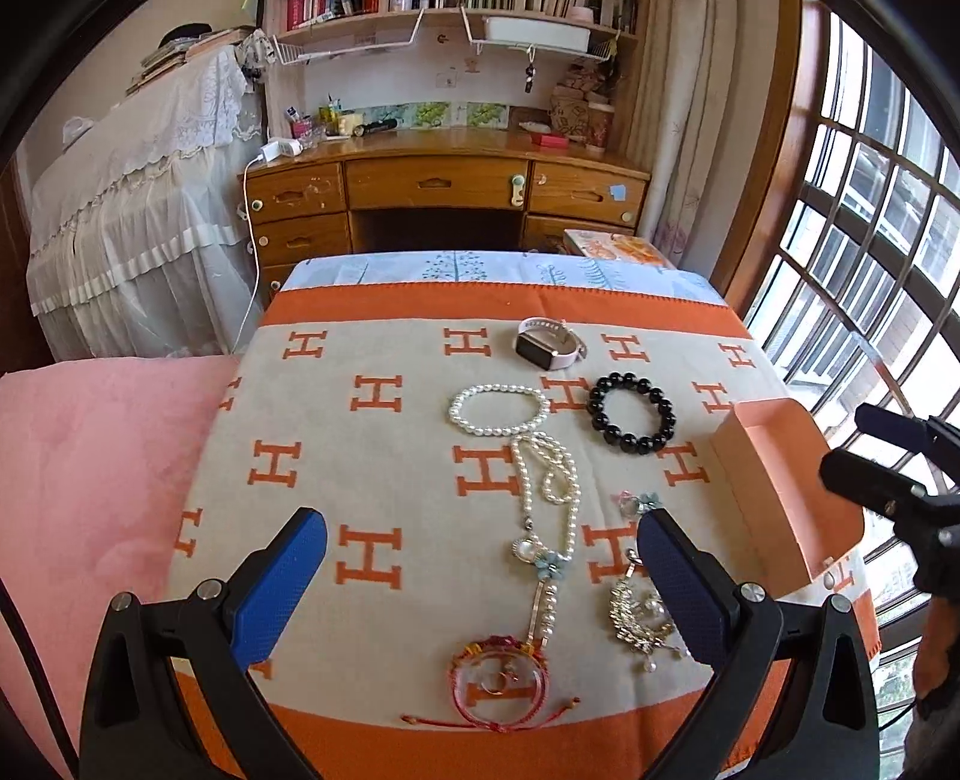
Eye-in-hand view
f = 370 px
(1) Suppose the wrist-camera picture is spun 180 degrees. Of the wooden dresser or the pink smartwatch, which ends up closer to the image's top?
A) the wooden dresser
B) the pink smartwatch
Solution: B)
(2) To get the pink tray at (768,445) more centred, should the arm rotate the camera a bit right?
A) no
B) yes
Solution: B)
